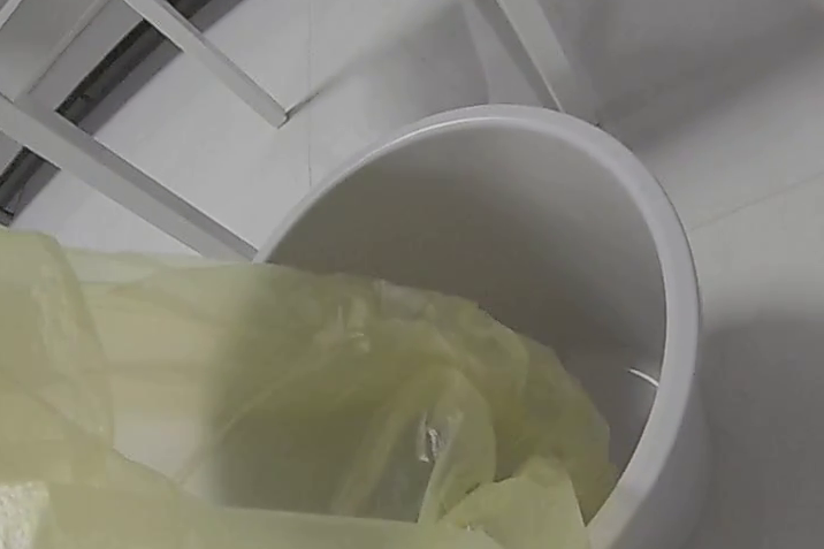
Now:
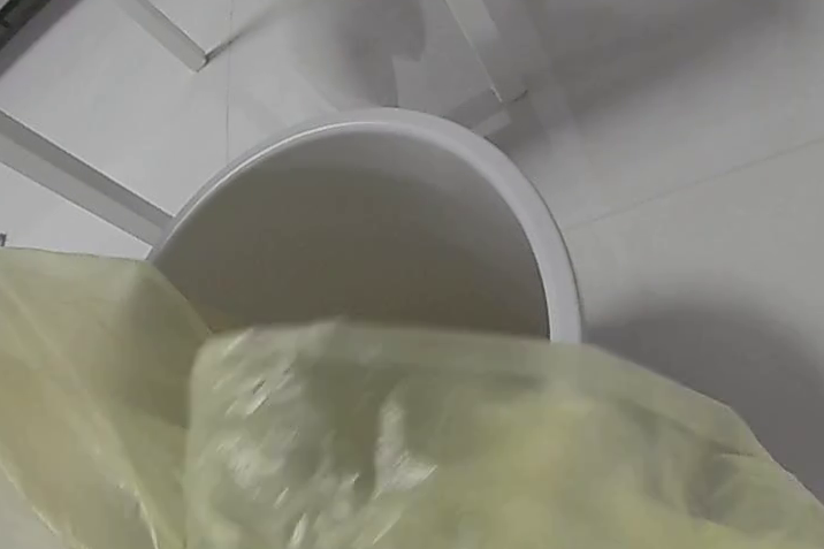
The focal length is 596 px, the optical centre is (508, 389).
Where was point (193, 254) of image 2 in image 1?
[299, 258]
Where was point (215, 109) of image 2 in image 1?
[297, 163]
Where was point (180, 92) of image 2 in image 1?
[262, 149]
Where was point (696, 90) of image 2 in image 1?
[763, 110]
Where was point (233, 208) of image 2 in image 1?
[338, 213]
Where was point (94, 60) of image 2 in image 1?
[176, 125]
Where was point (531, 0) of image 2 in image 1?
[596, 42]
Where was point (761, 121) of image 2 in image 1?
out of view
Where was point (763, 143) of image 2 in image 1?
out of view
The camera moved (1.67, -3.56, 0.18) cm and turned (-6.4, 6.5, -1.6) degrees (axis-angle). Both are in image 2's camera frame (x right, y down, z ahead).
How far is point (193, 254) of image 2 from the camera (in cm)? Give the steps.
In image 1: (299, 258)
Lens distortion: too large to triangulate
Depth by eye ≈ 26.4 cm
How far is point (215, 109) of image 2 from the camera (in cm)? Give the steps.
In image 1: (297, 163)
Lens distortion: too large to triangulate
Depth by eye ≈ 65.5 cm
